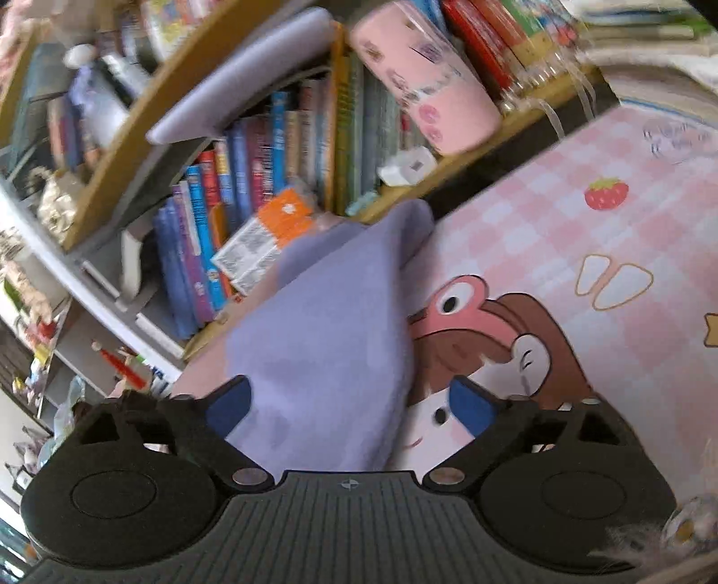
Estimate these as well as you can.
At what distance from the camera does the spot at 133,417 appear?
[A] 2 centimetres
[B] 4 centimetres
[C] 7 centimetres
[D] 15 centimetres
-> C
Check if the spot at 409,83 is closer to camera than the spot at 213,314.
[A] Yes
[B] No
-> A
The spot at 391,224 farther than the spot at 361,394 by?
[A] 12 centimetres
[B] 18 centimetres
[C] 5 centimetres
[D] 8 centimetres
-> D
